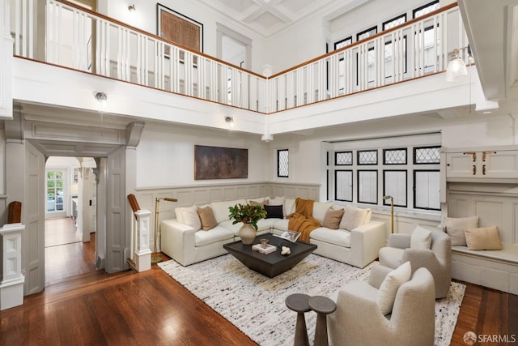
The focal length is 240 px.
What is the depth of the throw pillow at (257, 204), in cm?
562.3
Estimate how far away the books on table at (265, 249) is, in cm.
354.9
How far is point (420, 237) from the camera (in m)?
2.980
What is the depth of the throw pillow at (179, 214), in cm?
454.7
